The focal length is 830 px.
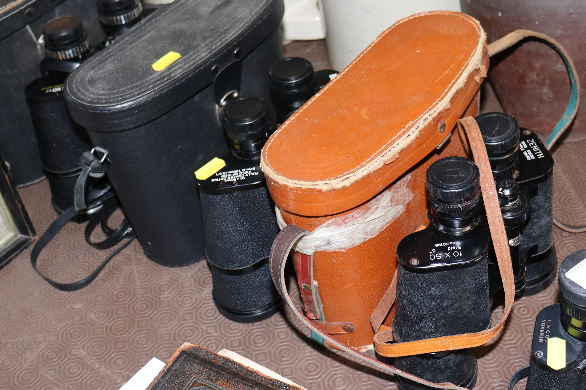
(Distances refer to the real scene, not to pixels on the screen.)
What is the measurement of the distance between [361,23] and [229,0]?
23cm

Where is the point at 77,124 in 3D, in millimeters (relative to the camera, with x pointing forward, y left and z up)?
(1052, 267, 88)

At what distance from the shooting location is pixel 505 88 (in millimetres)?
1100

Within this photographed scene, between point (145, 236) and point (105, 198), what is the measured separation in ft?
0.37

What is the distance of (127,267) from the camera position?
1111 mm

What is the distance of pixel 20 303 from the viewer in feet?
3.58

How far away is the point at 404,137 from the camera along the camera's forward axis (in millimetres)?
790

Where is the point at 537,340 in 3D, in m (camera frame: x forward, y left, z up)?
(0.76, -0.23, -0.14)

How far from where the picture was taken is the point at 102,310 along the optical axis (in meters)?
1.06

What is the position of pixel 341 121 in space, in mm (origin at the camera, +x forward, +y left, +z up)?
(827, -48, 73)

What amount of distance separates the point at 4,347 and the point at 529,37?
0.74 m

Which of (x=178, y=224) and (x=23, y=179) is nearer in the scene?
(x=178, y=224)

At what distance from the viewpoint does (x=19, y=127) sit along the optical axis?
1165 millimetres

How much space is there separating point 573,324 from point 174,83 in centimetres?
48

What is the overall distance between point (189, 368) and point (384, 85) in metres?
0.36

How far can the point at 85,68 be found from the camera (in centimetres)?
96

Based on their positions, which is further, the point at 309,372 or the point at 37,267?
the point at 37,267

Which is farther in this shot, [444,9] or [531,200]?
[444,9]

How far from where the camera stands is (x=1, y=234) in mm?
1129

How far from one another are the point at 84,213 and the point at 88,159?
0.76 ft

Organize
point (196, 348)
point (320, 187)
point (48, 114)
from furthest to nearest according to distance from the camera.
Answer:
1. point (48, 114)
2. point (196, 348)
3. point (320, 187)

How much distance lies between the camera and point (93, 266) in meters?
1.13

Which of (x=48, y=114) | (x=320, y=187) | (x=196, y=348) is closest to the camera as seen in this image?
(x=320, y=187)
